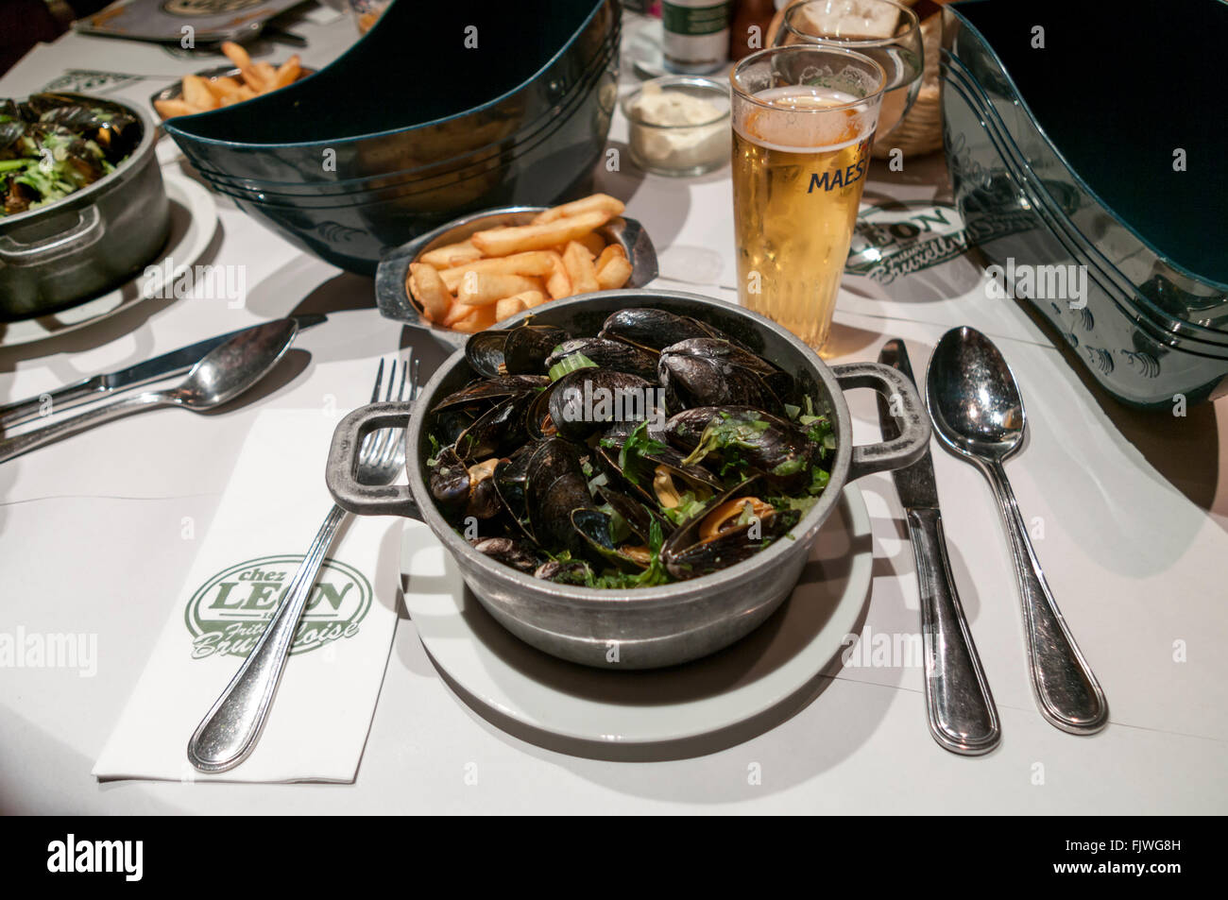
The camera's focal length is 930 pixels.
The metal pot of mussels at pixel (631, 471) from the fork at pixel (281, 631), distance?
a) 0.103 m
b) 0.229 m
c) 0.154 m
c)
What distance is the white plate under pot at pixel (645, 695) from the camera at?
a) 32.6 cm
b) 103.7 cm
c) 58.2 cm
a)
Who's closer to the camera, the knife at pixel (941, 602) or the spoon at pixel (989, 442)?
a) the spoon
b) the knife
b)
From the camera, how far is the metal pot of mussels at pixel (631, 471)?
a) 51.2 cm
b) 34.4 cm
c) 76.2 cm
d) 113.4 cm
b)
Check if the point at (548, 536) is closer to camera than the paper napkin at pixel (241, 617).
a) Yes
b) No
a)
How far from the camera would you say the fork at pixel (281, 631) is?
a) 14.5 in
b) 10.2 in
a)
